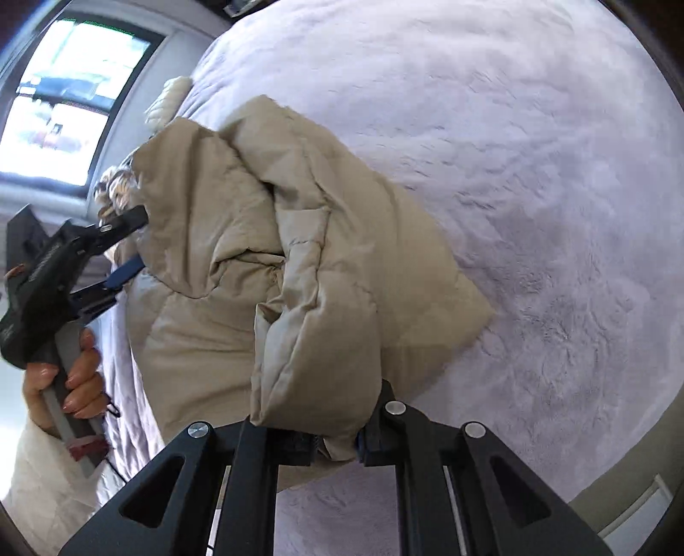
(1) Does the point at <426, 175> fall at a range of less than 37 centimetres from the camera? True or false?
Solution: true
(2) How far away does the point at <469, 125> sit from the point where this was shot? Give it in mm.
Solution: 149 millimetres
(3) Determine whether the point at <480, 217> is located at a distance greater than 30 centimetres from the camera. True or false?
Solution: false
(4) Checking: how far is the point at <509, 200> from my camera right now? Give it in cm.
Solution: 13.4 centimetres
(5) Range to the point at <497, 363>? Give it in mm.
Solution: 126 millimetres
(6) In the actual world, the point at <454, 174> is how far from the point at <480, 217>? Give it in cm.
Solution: 3.7 centimetres
